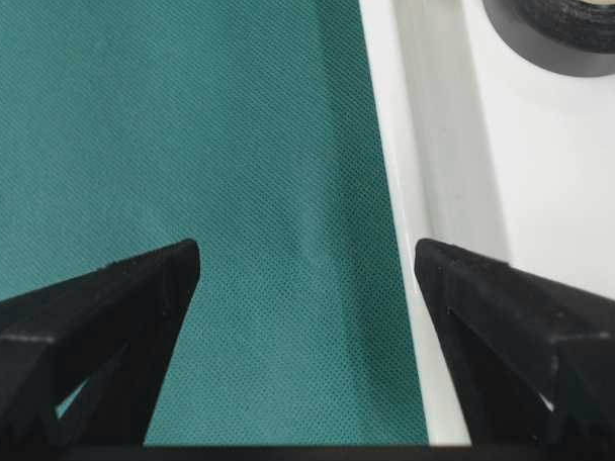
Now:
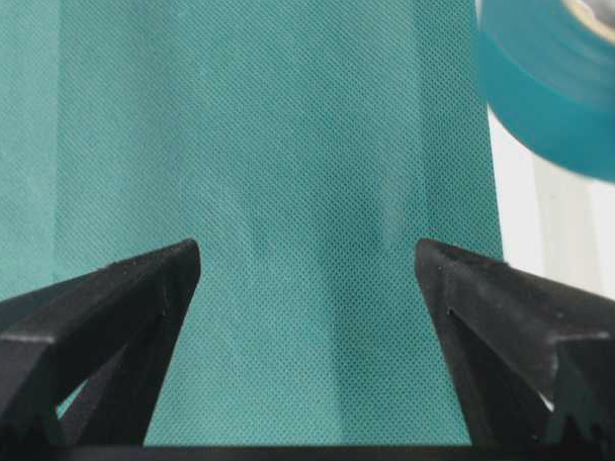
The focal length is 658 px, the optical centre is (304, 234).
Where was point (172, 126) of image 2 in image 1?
[94, 152]
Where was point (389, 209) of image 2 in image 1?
[306, 218]
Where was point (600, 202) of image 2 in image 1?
[504, 199]
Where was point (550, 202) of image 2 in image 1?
[458, 202]
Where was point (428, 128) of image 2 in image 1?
[339, 139]
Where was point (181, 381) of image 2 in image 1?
hidden
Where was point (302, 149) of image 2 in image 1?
[220, 166]
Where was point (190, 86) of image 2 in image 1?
[110, 113]
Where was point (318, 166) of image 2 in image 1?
[236, 181]
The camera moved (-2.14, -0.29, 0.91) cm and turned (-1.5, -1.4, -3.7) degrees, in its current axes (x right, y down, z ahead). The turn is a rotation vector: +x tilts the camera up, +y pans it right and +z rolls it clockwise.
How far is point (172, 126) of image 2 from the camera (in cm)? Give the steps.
In image 1: (94, 152)
Lens distortion: small
Corrected for the turn = (94, 152) rotated by (1.5, 1.4, 3.7) degrees = (117, 122)
Shift in x = 117 − 172 = -55 px
Pixels from centre = 117 − 304 = -187 px
Depth = (focal length × move right − pixels from centre × move ahead) ÷ shift = (658 × (-2.14) − (-187) × 0.91) ÷ (-55) = (-1408.12 − (-170.17)) ÷ (-55) = -1237.95 ÷ (-55) = 22.5 cm
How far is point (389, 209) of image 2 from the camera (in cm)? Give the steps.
In image 1: (306, 218)
Lens distortion: small
Corrected for the turn = (306, 218) rotated by (1.5, 1.4, 3.7) degrees = (324, 201)
Shift in x = 324 − 389 = -65 px
Pixels from centre = 324 − 304 = 20 px
Depth = (focal length × move right − pixels from centre × move ahead) ÷ shift = (658 × (-2.14) − 20 × 0.91) ÷ (-65) = (-1408.12 − 18.2) ÷ (-65) = -1426.32 ÷ (-65) = 21.9 cm
